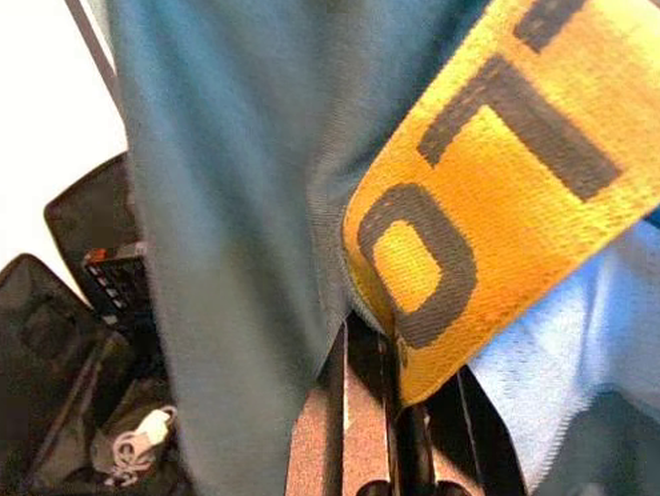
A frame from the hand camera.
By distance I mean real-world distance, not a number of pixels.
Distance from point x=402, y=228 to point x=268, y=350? 6.7 centimeters
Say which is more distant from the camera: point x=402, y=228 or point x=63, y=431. point x=63, y=431
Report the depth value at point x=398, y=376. 7.7 centimeters
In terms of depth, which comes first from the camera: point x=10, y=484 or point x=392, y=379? point x=392, y=379
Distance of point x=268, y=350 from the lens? 12.8 centimeters
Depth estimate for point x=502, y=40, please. 6.1 centimeters
